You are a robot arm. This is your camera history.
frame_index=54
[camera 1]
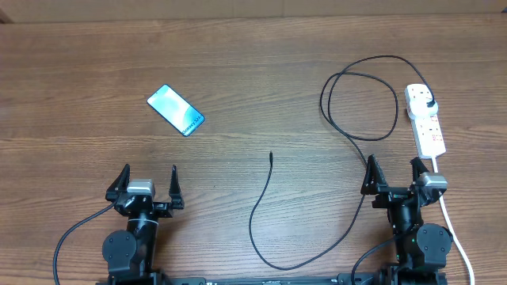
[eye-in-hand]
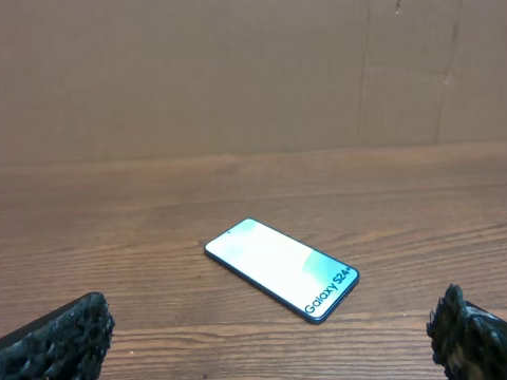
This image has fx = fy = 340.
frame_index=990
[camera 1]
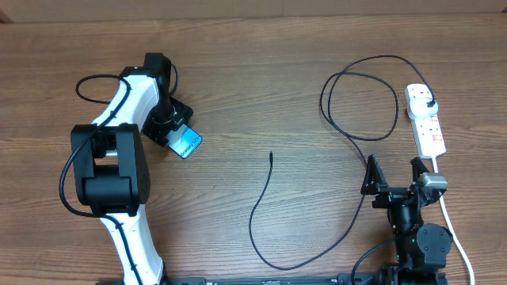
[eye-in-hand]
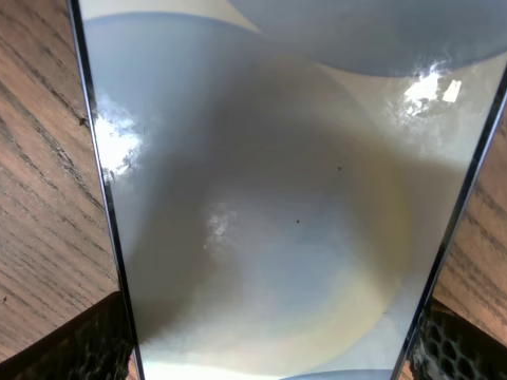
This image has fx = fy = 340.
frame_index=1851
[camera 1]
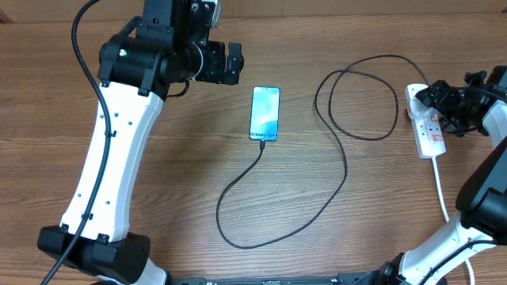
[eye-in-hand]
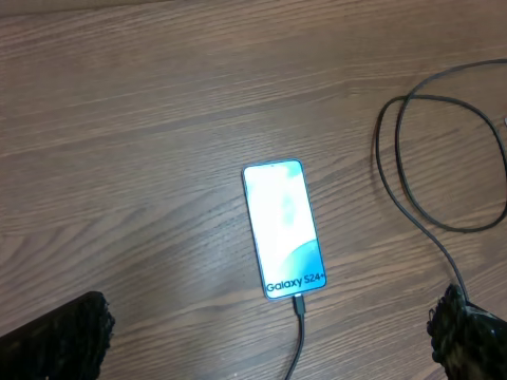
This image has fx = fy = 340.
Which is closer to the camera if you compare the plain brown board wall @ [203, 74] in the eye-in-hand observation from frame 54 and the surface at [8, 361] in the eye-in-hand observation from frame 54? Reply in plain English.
It looks like the surface at [8, 361] in the eye-in-hand observation from frame 54 is nearer.
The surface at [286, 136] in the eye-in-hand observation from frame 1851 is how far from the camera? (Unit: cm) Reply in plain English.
Somewhere near 43.8 cm.
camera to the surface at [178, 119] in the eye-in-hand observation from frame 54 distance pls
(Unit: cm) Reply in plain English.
Close to 60.3 cm.
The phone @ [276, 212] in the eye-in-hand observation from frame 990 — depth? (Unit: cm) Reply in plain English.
The camera is 7.8 cm from the phone @ [276, 212] in the eye-in-hand observation from frame 990.
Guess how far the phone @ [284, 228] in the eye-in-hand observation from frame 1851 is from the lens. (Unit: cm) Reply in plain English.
The phone @ [284, 228] in the eye-in-hand observation from frame 1851 sits about 40.5 cm away.
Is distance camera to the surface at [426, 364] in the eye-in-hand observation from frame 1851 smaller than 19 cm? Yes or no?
no
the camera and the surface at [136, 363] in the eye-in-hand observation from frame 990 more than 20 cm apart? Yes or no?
no
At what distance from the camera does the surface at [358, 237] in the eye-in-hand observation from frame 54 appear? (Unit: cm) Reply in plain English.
It's 38.9 cm away.
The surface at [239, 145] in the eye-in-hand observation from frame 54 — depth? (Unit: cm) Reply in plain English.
62.5 cm or so.
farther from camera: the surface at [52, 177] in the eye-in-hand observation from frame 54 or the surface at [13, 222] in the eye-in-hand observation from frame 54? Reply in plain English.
The surface at [52, 177] in the eye-in-hand observation from frame 54 is the more distant one.
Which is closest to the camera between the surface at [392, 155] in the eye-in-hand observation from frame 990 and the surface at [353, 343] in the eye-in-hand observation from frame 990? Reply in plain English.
I'd say the surface at [392, 155] in the eye-in-hand observation from frame 990.
